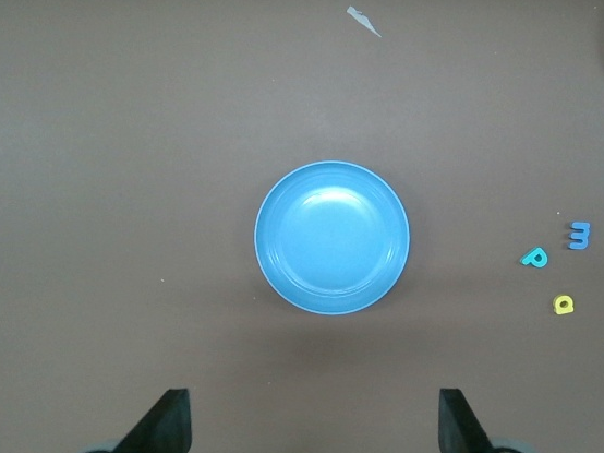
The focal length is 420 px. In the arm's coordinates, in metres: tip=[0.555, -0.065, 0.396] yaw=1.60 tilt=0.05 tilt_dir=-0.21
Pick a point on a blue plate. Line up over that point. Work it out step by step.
Blue plate: pixel (333, 227)
Spot straight below the gripper: (338, 244)
Offset right in the picture ≈ -0.007 m
Offset up in the picture ≈ 0.022 m
Picture right, in the arm's axes = (cos(yaw), sin(yaw)) = (cos(1.60), sin(1.60)) = (-0.029, 1.000)
Picture up, in the arm's axes = (-sin(yaw), cos(yaw)) = (-1.000, -0.029)
Move = offset right × picture right + offset up × picture up = -0.007 × (-0.029, 1.000) + 0.022 × (-1.000, -0.029) = (-0.022, -0.008) m
Target = tip + move = (0.555, -0.065) + (-0.022, -0.008) = (0.533, -0.073) m
Length of the move = √((-0.022)² + (-0.008)²) = 0.023 m
Already lined up (within 0.02 m)? 0.023 ≥ 0.02, so no
